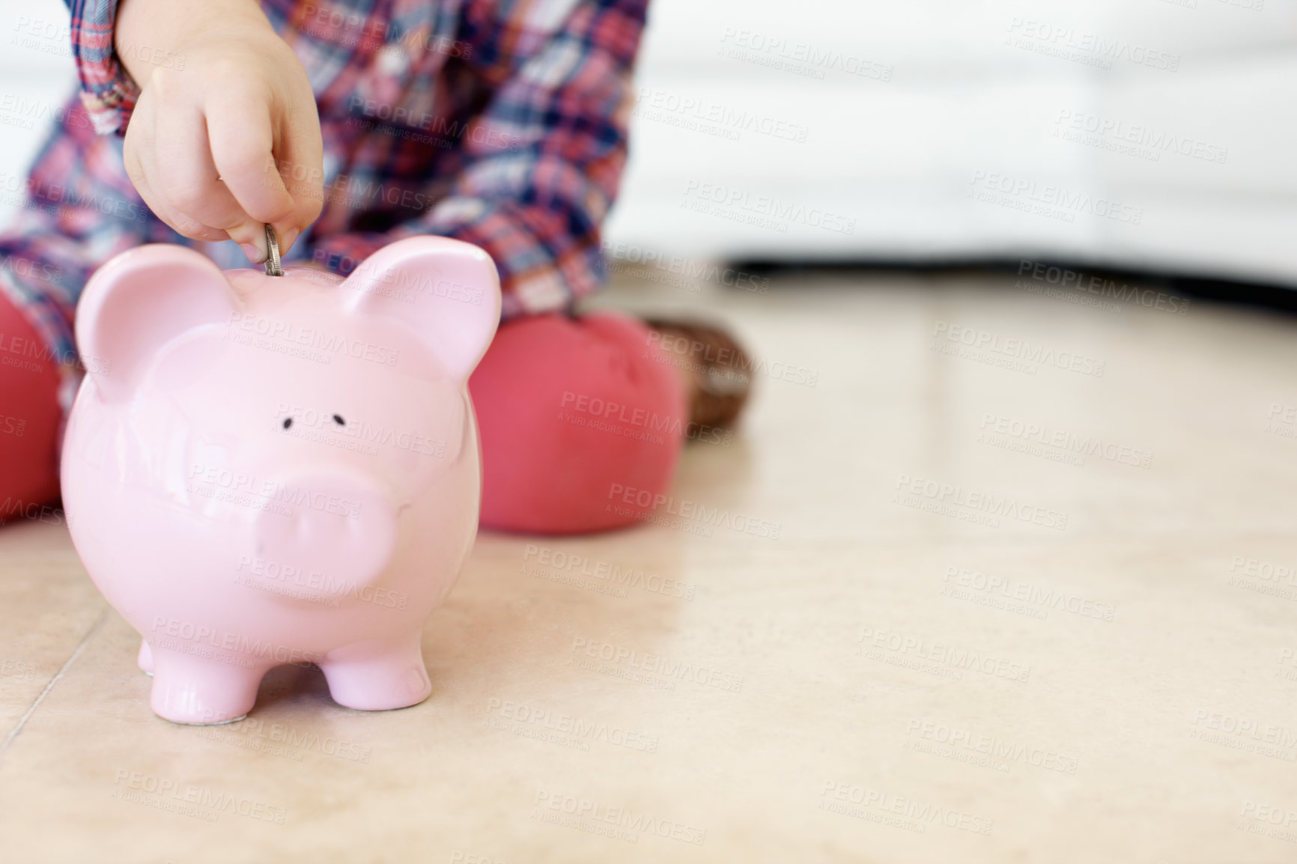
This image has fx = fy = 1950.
How broad is the pink piggy bank?
5.7 in

